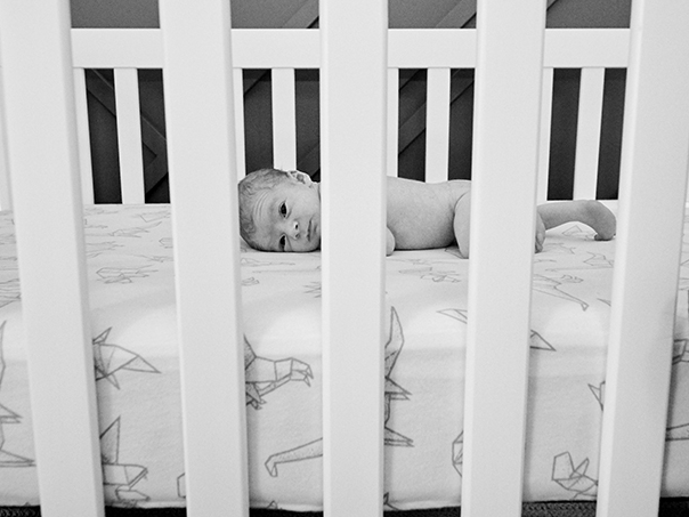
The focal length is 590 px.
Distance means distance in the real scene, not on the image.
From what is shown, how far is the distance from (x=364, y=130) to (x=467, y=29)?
3.91 feet

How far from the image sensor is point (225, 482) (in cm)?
50

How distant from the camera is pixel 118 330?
551mm

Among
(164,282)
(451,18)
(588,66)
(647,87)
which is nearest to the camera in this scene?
(647,87)

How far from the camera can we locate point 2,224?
3.70 feet

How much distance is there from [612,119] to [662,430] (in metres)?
1.35

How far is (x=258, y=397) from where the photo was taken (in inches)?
21.0

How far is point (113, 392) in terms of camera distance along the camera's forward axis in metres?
0.54

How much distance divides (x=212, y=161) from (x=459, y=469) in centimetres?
34

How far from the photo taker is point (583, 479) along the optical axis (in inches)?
21.0

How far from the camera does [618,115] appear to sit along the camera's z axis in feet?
5.28

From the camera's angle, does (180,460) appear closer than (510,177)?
No

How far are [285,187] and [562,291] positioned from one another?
0.53m

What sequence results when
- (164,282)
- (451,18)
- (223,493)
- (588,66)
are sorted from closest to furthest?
(223,493)
(164,282)
(588,66)
(451,18)

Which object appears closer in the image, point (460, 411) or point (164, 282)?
point (460, 411)

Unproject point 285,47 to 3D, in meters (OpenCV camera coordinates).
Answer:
(-0.13, -0.50, 1.37)

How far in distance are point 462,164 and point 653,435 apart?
1.23 metres

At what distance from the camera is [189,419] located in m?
0.50

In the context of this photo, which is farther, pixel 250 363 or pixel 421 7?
pixel 421 7

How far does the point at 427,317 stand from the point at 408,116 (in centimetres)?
115

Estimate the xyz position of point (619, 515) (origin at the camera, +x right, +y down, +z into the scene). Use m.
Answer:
(0.23, 0.21, 0.49)

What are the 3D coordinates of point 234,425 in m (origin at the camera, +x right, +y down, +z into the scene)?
(-0.09, 0.13, 0.50)

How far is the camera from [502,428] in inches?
19.0
